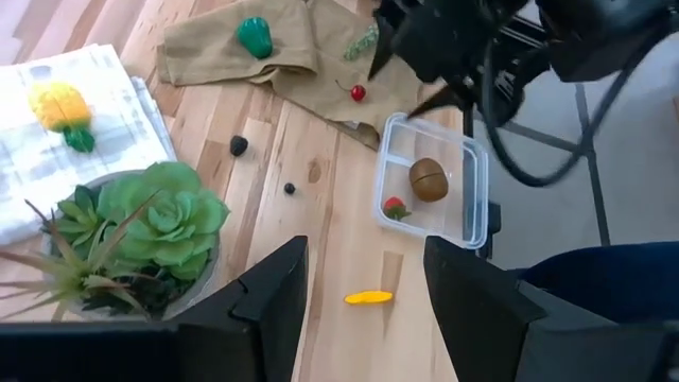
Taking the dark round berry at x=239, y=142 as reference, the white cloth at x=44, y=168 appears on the left side in the photo.
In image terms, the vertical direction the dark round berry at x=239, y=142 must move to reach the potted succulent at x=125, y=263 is down.
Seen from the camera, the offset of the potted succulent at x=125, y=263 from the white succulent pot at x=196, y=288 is 1.4 in left, 1.1 in up and 1.6 in back.
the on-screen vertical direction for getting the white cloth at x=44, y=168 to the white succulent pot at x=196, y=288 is down
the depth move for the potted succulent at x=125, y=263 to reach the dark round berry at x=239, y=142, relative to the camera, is farther
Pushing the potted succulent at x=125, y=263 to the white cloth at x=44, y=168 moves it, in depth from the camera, farther
